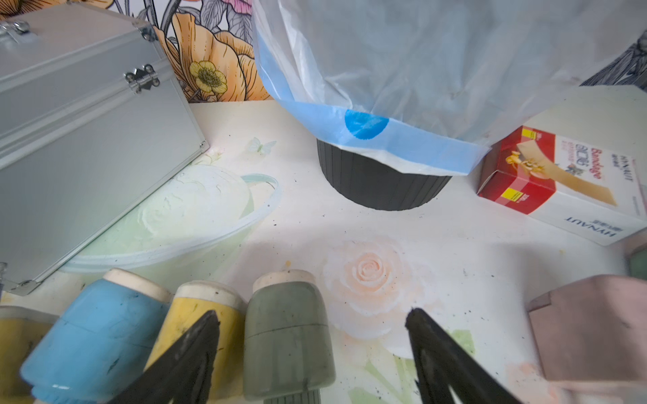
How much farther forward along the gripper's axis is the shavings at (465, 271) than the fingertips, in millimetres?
Approx. 117 millimetres.

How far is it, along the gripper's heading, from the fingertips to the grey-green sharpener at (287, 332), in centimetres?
Approx. 2.4 centimetres.

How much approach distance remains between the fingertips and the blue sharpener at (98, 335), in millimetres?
Approx. 27 millimetres.

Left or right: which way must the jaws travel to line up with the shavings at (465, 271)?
Right.

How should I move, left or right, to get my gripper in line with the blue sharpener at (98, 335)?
Left.

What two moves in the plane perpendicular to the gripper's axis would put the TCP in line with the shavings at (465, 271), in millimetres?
Right 158 millimetres and down 87 millimetres.

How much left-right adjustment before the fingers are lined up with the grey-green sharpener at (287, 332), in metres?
Left 0.017 metres.

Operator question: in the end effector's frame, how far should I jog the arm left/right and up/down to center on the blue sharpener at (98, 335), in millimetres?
Left 135 millimetres and down 48 millimetres.

